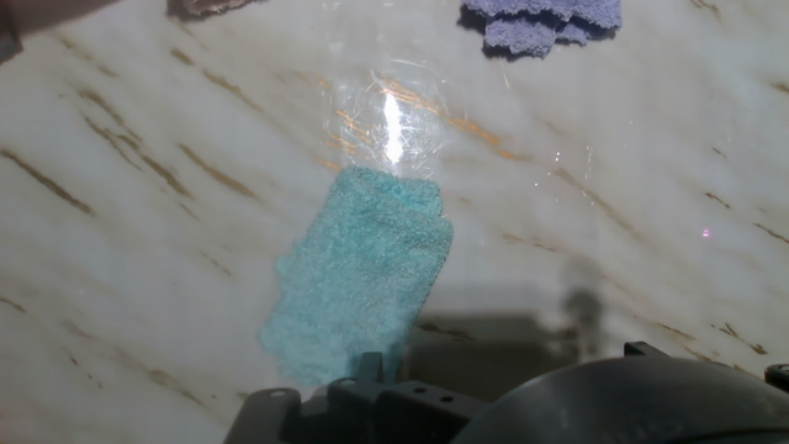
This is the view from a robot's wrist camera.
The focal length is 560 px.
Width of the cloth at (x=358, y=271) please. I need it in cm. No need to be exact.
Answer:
10 centimeters
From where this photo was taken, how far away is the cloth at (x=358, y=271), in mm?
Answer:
384 millimeters
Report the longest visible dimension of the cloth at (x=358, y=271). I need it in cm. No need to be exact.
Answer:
16 centimeters
